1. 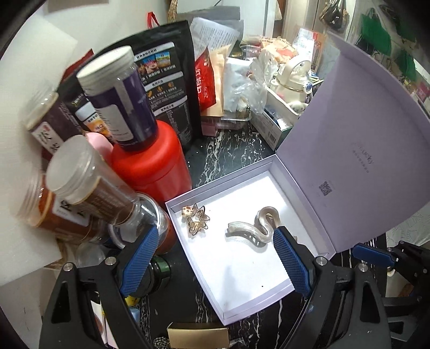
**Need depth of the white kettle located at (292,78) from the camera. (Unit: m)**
0.277

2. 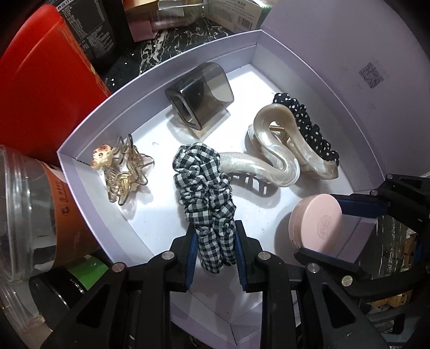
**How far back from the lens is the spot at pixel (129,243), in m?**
0.108

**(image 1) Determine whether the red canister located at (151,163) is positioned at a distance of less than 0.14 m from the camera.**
No.

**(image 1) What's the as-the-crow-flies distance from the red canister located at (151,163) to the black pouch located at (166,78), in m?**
0.139

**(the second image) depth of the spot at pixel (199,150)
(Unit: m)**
0.103

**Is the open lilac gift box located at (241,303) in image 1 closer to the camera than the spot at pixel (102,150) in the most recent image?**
No.

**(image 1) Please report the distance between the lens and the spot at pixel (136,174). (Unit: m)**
0.179

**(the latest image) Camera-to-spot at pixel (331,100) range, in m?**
0.112

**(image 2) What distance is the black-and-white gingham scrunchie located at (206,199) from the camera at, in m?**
0.104

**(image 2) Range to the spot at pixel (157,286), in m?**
0.056

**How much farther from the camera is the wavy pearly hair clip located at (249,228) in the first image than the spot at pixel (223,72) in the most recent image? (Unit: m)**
0.143

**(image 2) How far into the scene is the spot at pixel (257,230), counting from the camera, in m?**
0.137

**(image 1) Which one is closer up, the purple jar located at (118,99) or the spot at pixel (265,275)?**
purple jar located at (118,99)

